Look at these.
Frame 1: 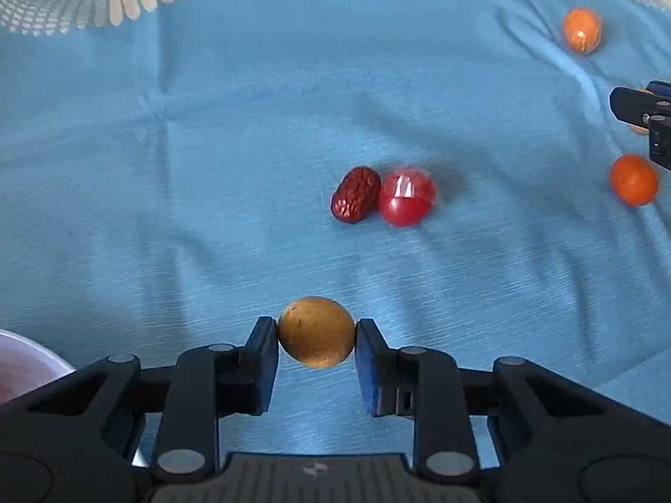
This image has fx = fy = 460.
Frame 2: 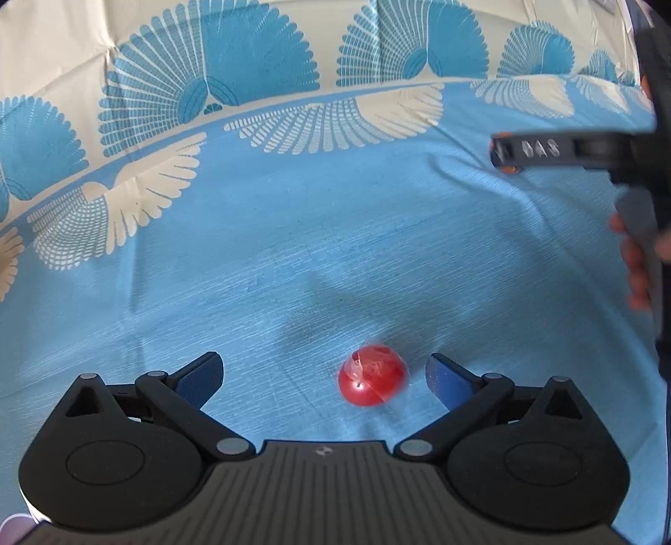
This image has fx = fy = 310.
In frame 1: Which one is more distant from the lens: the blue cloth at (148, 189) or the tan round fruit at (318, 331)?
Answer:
My answer is the blue cloth.
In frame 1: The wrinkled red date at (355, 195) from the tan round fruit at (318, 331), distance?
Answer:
Around 0.113 metres, point to point.
